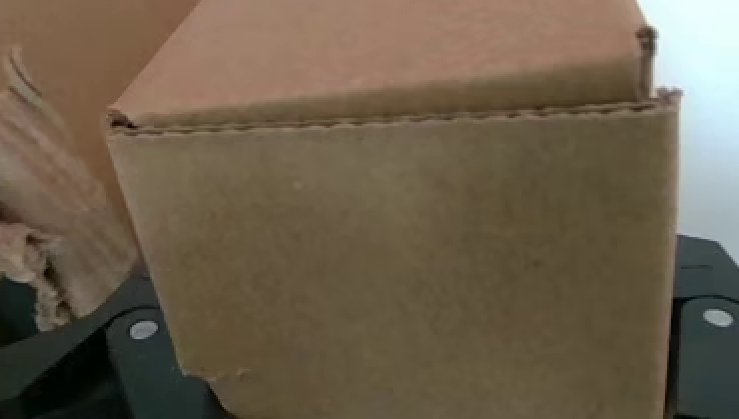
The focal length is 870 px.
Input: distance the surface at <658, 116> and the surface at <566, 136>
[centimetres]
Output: 0.8cm
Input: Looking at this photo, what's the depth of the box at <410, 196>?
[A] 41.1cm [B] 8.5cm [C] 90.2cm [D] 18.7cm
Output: B
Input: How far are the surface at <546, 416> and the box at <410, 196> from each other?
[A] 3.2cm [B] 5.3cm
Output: A
